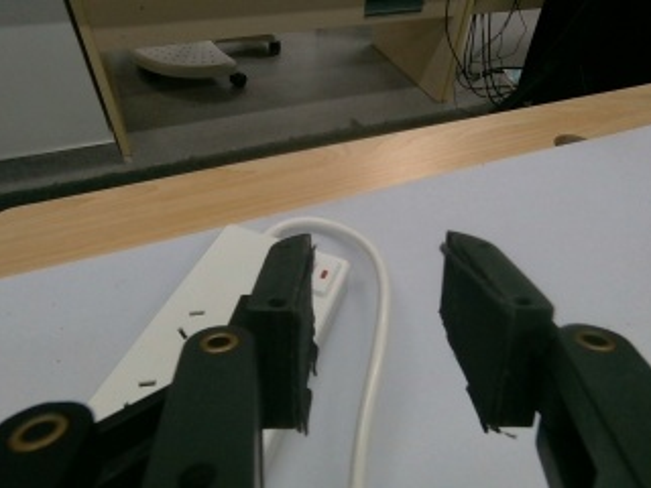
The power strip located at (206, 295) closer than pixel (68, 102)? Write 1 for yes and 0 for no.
1
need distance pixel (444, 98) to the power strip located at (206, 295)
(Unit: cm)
About 169.0 centimetres
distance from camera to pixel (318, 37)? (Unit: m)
About 2.142 metres
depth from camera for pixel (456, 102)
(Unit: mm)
About 1753 millimetres
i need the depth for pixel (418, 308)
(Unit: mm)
About 285 millimetres
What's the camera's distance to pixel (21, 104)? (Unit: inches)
About 47.3 inches
